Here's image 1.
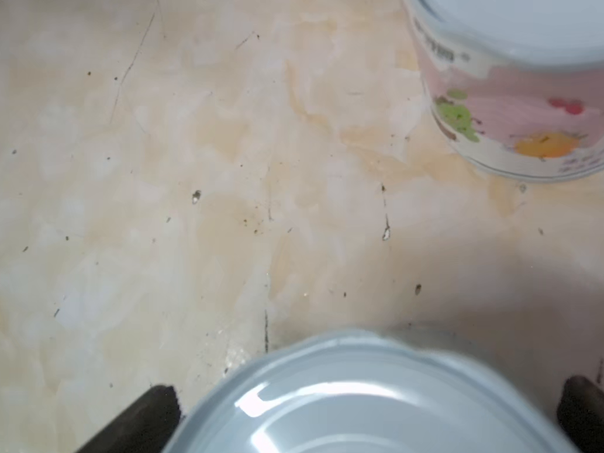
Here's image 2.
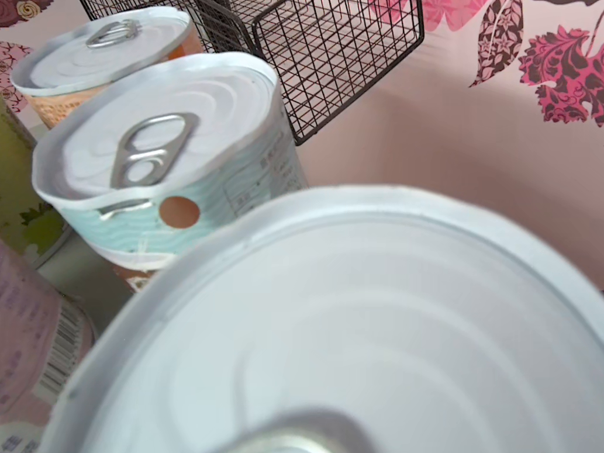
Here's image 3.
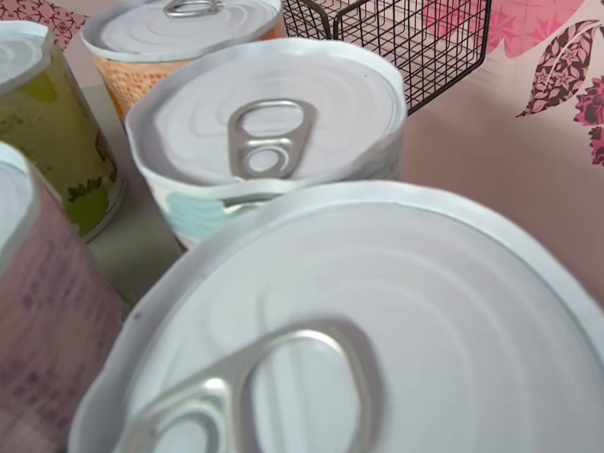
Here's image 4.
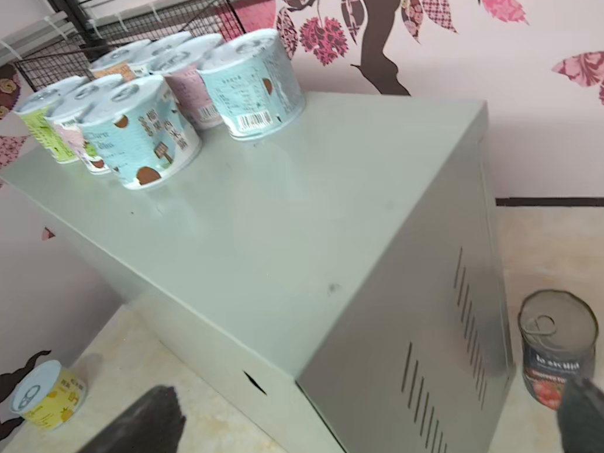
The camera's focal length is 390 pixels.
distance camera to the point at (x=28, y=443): 71.9 centimetres.
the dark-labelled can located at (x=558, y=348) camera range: 35.9 centimetres.
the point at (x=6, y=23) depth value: 73.3 centimetres.
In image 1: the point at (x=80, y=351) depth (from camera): 16.4 centimetres.
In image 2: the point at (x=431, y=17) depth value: 32.4 centimetres.
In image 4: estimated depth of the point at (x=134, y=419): 9.1 centimetres.
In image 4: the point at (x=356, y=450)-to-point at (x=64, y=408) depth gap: 49.2 centimetres.
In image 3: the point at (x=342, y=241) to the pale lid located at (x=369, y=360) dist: 2.1 centimetres.
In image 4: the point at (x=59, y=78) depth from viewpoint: 78.8 centimetres.
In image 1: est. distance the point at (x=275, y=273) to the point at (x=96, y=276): 7.5 centimetres.
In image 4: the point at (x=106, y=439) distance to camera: 8.5 centimetres.
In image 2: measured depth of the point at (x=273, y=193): 12.5 centimetres.
